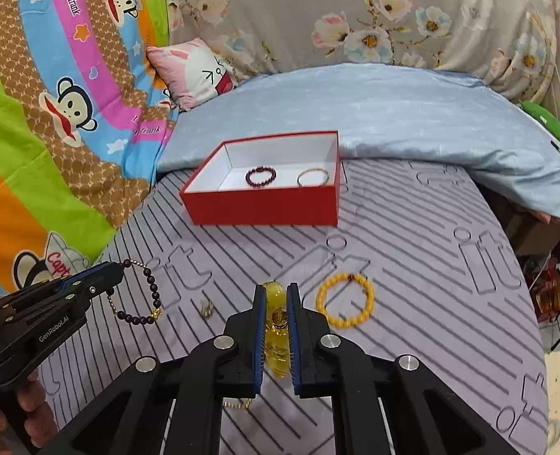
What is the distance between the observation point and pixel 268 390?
0.197m

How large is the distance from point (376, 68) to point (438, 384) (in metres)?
1.167

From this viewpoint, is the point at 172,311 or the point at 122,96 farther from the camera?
the point at 122,96

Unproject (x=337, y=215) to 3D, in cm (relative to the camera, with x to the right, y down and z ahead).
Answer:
(7.5, -1.6, 32.6)

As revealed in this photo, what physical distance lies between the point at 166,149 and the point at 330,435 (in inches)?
26.88

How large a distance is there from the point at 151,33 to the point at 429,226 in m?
1.173

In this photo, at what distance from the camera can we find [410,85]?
0.751 meters

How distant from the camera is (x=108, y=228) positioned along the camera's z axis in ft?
1.522

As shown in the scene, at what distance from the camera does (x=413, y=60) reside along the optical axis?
854 mm

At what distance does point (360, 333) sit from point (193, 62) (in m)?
1.115

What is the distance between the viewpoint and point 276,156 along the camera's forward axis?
0.478 m

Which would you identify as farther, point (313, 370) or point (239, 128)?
point (239, 128)

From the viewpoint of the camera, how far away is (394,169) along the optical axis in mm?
411

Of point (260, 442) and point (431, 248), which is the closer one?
point (260, 442)

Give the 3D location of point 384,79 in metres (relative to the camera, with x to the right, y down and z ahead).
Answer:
(0.412, -0.582, 0.813)

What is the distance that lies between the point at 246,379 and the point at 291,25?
1.232m

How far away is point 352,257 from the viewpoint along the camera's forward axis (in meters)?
0.291

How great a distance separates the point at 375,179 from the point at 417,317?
24.9cm

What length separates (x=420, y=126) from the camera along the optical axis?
18.52 inches

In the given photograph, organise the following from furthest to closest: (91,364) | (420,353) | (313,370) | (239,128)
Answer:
(239,128) > (91,364) > (420,353) > (313,370)

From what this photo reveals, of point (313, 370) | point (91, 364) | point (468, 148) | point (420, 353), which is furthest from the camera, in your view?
point (468, 148)

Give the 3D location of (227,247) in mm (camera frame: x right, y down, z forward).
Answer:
(-72, 27, 343)

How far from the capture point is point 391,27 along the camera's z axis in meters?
0.759
